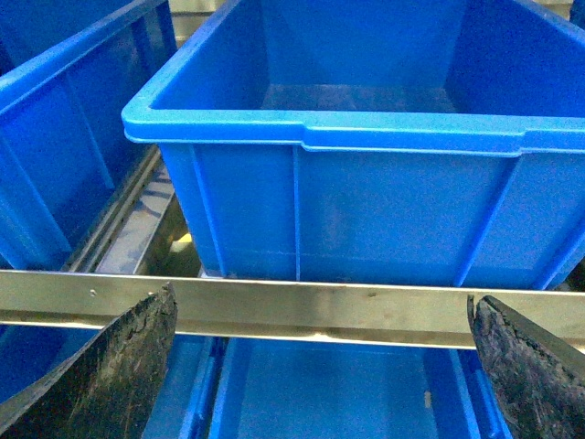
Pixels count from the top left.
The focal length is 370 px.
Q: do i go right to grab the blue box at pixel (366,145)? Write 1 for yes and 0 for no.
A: 1
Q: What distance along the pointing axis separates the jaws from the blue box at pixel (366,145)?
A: 0.122 m
